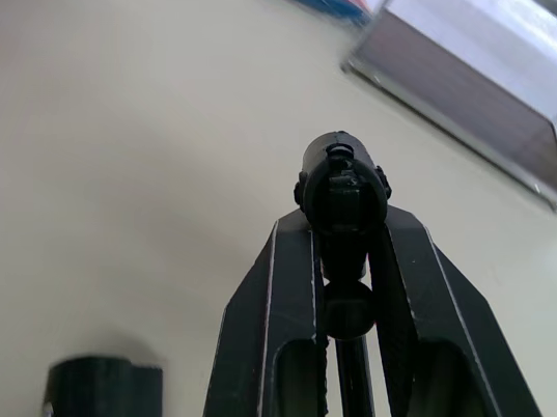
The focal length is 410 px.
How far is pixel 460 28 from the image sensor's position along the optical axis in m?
0.56

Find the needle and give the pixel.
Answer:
(342, 182)

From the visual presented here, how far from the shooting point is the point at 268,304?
6.6 cm

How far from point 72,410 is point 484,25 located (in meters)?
0.64

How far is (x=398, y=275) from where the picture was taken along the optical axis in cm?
6.9

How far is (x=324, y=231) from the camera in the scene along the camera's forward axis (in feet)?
0.27

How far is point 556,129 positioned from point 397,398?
677 millimetres

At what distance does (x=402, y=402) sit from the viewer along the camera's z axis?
0.07 metres

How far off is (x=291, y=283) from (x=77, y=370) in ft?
0.42

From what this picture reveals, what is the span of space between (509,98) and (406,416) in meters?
0.65

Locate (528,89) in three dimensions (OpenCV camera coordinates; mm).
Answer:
(374, -178, 580)

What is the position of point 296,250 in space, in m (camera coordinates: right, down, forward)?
(0.003, 0.008, 0.075)

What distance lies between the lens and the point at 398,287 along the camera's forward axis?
2.67 inches

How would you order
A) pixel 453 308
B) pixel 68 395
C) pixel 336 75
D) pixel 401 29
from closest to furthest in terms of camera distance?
1. pixel 453 308
2. pixel 68 395
3. pixel 336 75
4. pixel 401 29

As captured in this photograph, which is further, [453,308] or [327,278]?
[327,278]

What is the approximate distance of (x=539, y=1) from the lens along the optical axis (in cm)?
39.5

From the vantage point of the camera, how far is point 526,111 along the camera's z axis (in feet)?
1.92

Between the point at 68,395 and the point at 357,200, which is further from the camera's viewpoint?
the point at 68,395
